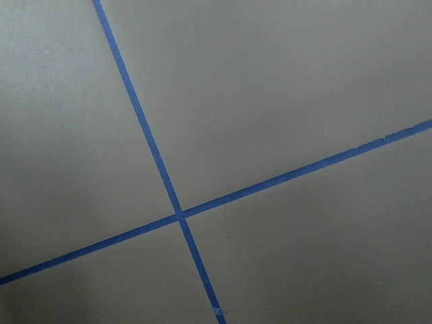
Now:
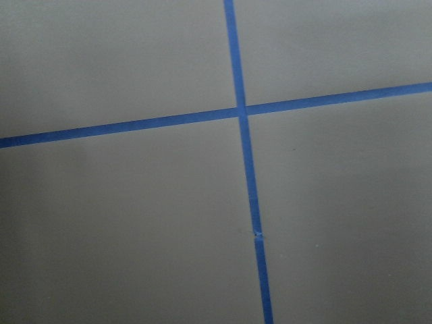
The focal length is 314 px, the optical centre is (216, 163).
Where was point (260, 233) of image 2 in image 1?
[219, 308]
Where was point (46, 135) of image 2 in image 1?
[49, 262]
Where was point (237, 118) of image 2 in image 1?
[178, 222]
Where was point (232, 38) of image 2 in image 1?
[159, 163]
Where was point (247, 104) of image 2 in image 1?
[182, 209]
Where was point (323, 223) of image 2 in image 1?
[268, 292]
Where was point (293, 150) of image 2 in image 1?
[228, 237]
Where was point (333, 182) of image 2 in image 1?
[266, 257]
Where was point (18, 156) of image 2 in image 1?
[35, 280]
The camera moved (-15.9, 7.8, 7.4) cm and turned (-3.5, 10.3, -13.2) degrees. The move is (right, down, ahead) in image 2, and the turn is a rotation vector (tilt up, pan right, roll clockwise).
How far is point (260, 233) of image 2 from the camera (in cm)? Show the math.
Match in image 1: (219, 308)
Lens distortion: small
Without the rotation = (219, 308) rotated by (3.5, -10.3, 13.2) degrees = (132, 279)
Disparity in x = 132 - 260 = -128 px
Pixels from centre = 132 - 216 = -84 px
Depth = (focal length * move right - pixels from centre * move ahead) / disparity = (314 * (-15.9) - (-84) * 7.4) / (-128) = (-4992.6 - (-621.6)) / (-128) = -4371 / (-128) = 34.1 cm
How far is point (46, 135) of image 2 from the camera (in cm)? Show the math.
Match in image 1: (49, 262)
Lens distortion: small
Without the rotation = (49, 262) rotated by (3.5, -10.3, 13.2) degrees = (-48, 201)
Disparity in x = -48 - 46 = -94 px
Pixels from centre = -48 - 216 = -264 px
Depth = (focal length * move right - pixels from centre * move ahead) / disparity = (314 * (-15.9) - (-264) * 7.4) / (-94) = (-4992.6 - (-1953.6)) / (-94) = -3039 / (-94) = 32.3 cm
